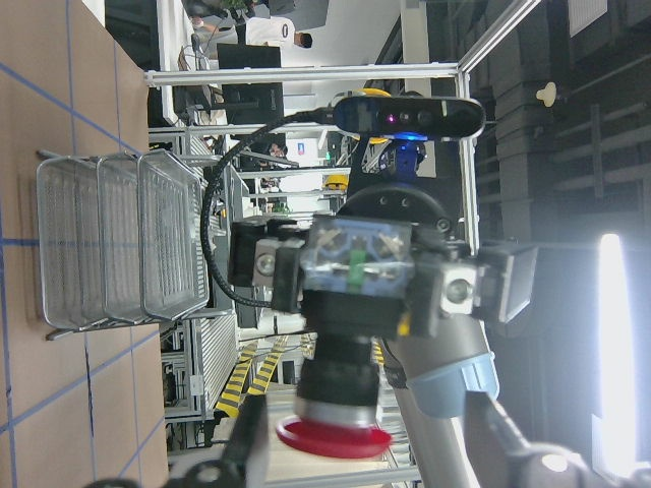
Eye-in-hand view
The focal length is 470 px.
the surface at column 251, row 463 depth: 4.9 inches
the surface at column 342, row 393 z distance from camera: 8.7 inches
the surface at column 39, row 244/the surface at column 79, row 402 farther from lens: The surface at column 79, row 402
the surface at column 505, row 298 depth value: 7.1 inches
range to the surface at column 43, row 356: 27.6 inches
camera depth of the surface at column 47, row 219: 27.9 inches
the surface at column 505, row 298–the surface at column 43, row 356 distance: 28.8 inches
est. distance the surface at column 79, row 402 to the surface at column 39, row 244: 11.7 inches
